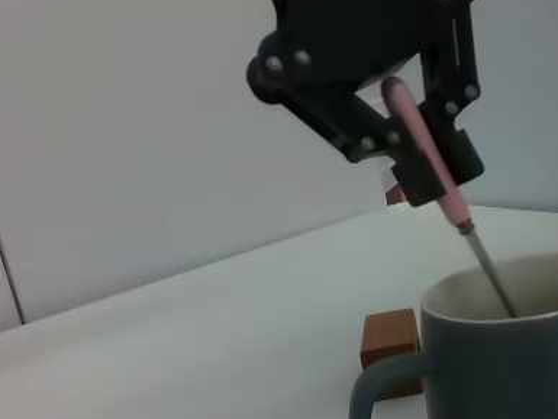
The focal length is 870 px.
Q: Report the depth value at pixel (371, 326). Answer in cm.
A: The camera is 49.4 centimeters from pixel (371, 326).
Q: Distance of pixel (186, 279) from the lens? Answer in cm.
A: Close to 87.9 centimeters.
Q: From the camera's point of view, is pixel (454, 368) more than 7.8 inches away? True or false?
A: True
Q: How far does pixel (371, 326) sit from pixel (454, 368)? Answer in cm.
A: It's about 18.7 centimeters.
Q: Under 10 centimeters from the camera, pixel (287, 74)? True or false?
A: False
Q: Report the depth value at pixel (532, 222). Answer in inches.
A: 30.9 inches or so.
